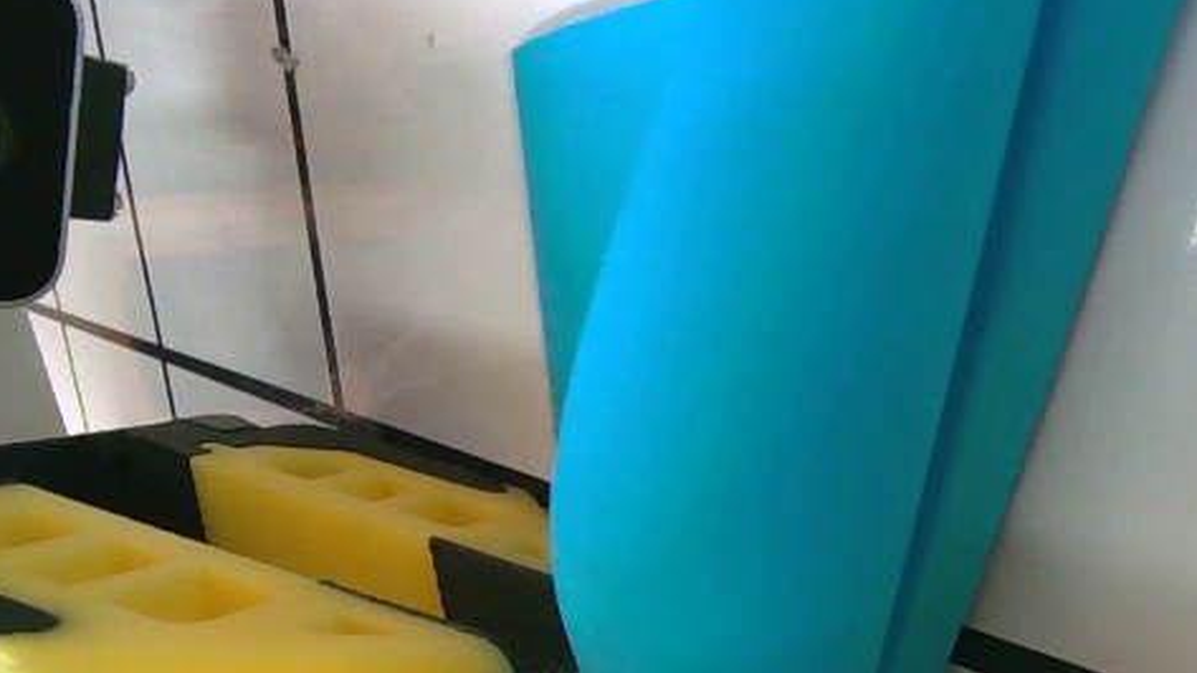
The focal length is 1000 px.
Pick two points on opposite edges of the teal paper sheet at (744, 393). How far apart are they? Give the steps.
Real size ≈ 2.6 cm
Opposite edges: (577, 353), (932, 439)
Size in the image = √((932 − 577)² + (439 − 353)²) = 365 px
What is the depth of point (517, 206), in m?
0.12
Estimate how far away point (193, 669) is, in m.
0.08
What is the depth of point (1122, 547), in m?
0.07
